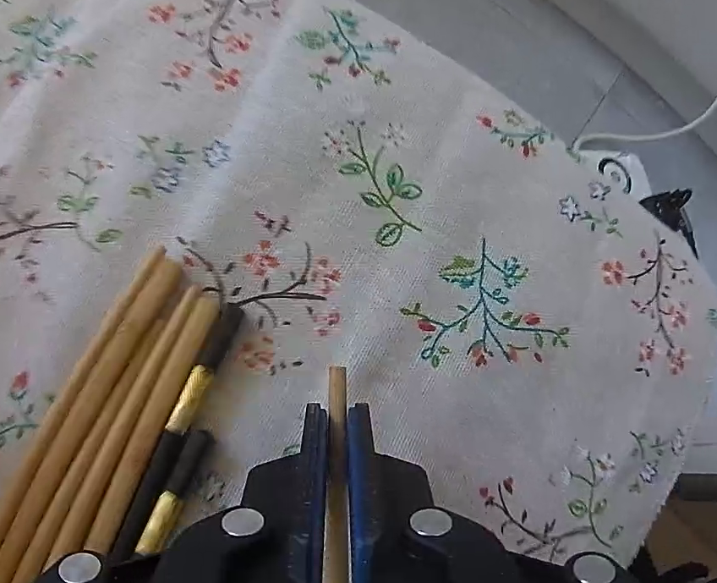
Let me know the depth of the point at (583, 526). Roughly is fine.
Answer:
6 inches
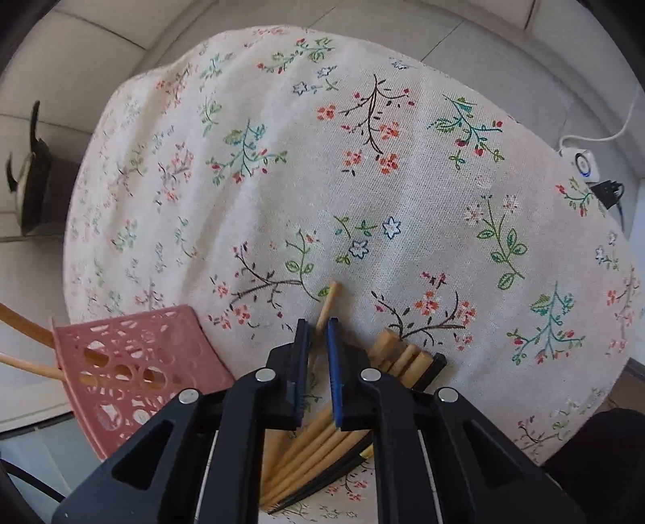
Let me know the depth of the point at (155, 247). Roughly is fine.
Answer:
7 inches
